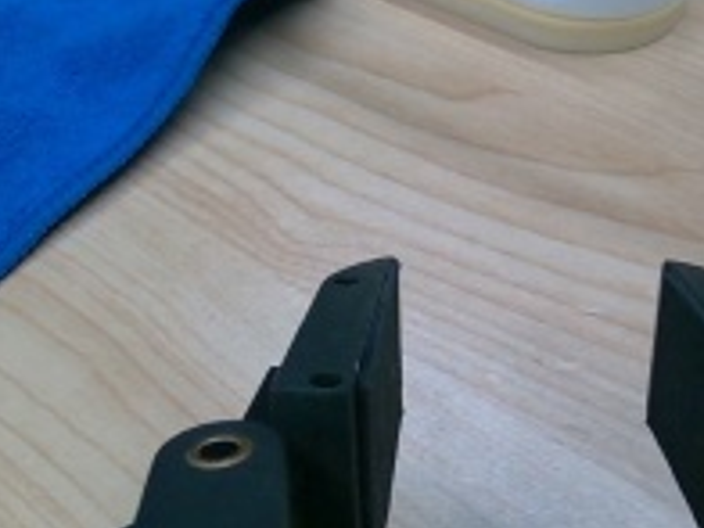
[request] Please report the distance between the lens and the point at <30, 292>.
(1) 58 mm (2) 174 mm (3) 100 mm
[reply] (2) 174 mm
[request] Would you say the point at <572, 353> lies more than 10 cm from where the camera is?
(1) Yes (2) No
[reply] (1) Yes
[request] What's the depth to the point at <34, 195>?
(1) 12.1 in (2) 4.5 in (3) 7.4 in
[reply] (3) 7.4 in
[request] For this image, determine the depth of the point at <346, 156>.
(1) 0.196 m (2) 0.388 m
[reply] (1) 0.196 m
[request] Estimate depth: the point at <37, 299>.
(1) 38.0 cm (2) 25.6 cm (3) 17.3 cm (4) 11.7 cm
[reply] (3) 17.3 cm
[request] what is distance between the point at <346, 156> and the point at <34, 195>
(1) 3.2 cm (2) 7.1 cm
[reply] (2) 7.1 cm
